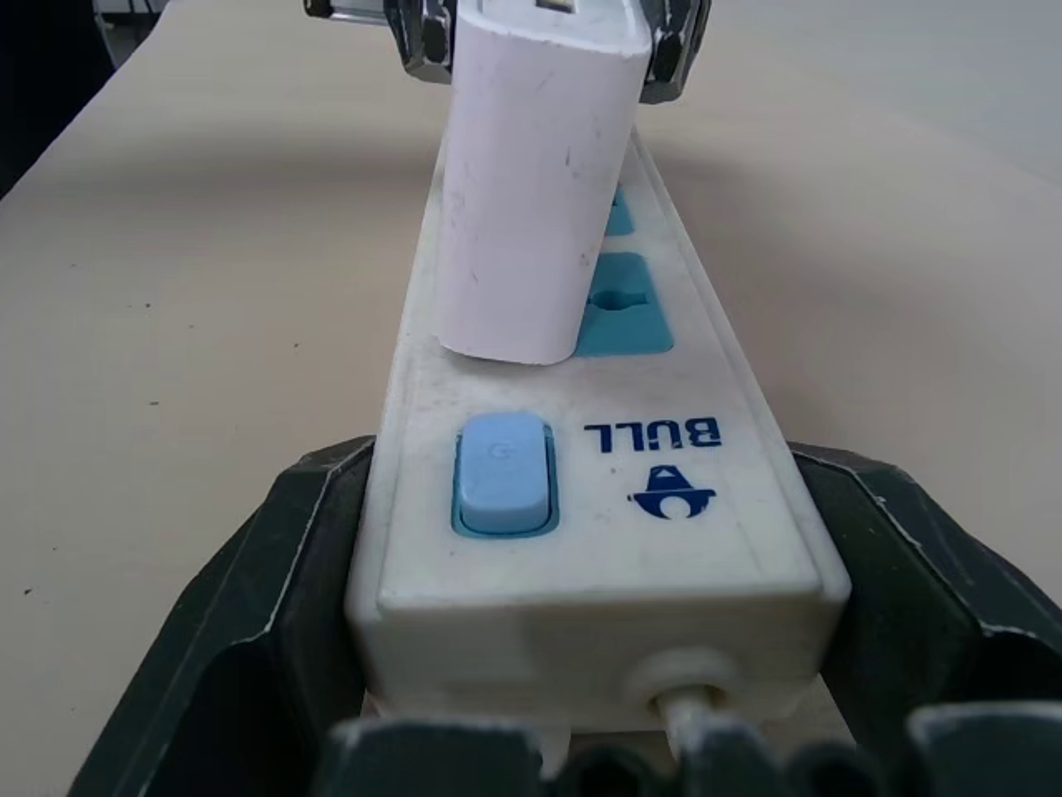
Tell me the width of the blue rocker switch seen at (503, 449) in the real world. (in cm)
Approx. 1.1 centimetres.
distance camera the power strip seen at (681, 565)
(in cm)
Approx. 7.0 centimetres.
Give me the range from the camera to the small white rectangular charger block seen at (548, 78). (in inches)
Approx. 2.8 inches.
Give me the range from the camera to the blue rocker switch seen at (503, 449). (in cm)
Approx. 7.9 centimetres.
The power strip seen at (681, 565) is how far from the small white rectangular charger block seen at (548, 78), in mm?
Approx. 55 millimetres.
